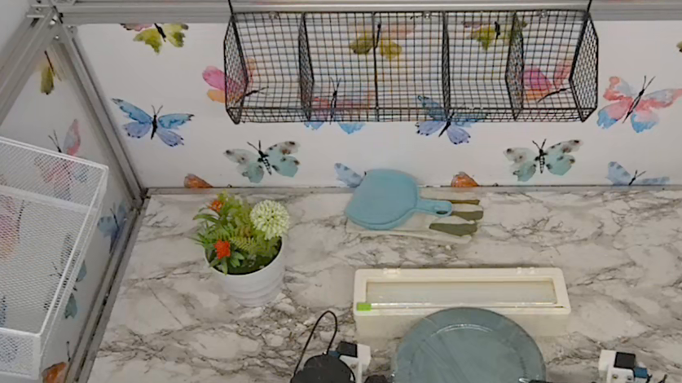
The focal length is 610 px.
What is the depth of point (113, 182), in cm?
120.1
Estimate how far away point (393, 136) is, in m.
1.177
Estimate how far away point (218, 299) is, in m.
1.066
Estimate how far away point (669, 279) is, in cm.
109.9
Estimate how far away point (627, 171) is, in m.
1.253
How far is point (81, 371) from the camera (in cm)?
104.1
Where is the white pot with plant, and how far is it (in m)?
(243, 246), 0.949 m
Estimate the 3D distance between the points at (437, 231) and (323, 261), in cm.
21.8
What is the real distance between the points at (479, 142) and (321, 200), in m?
0.332
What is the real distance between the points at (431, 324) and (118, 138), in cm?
69.5
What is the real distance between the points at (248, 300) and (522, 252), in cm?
50.2
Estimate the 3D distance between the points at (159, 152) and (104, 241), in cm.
20.0
